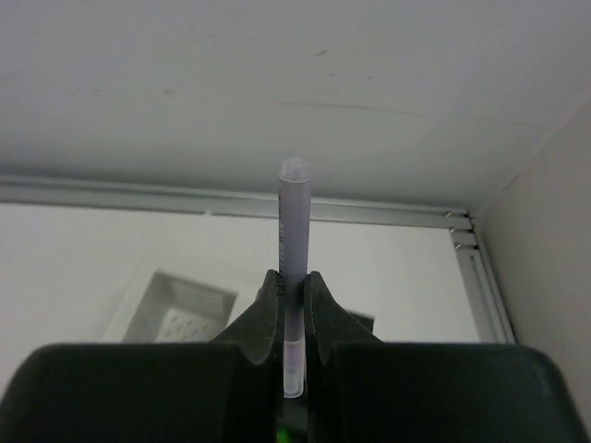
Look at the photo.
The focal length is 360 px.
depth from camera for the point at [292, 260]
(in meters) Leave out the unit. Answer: 0.124
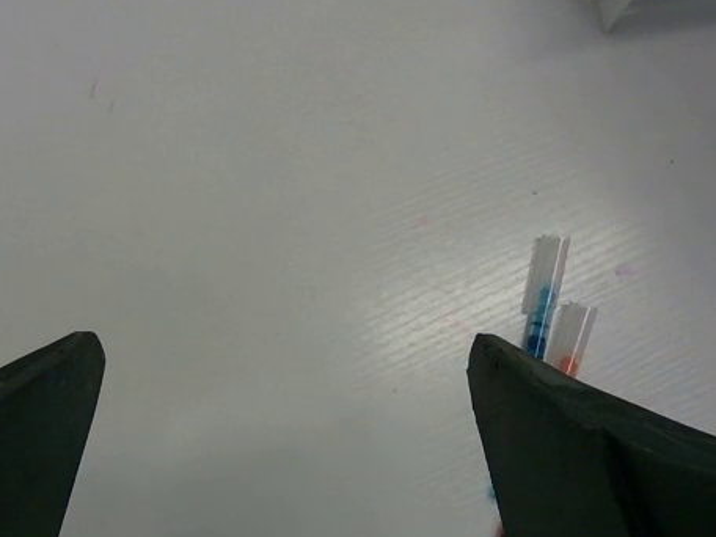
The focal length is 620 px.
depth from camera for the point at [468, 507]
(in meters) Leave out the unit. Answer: 0.309
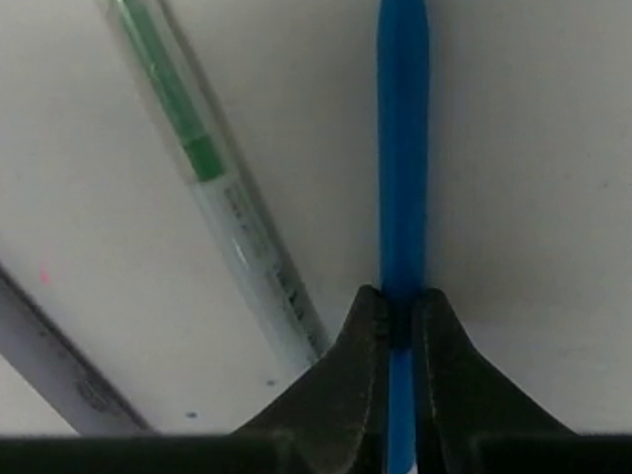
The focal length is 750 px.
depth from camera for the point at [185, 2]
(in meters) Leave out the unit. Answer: 0.129
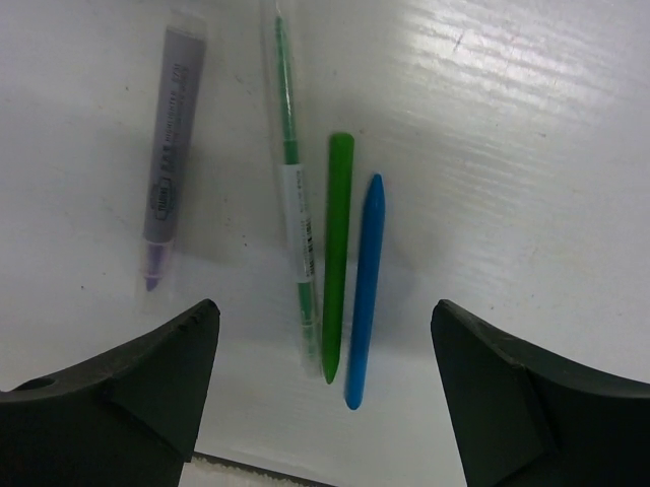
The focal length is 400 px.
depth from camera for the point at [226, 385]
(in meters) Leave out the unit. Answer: 0.200
